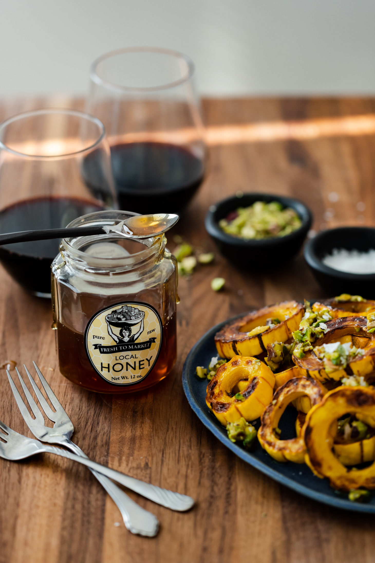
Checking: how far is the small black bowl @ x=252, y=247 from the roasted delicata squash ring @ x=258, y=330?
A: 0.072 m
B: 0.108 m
B
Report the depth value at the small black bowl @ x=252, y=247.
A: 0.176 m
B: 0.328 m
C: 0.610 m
C
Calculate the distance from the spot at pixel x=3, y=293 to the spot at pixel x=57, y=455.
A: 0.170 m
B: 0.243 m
A
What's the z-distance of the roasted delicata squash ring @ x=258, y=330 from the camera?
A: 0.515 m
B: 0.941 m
A
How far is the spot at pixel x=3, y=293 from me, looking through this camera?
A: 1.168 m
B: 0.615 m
B
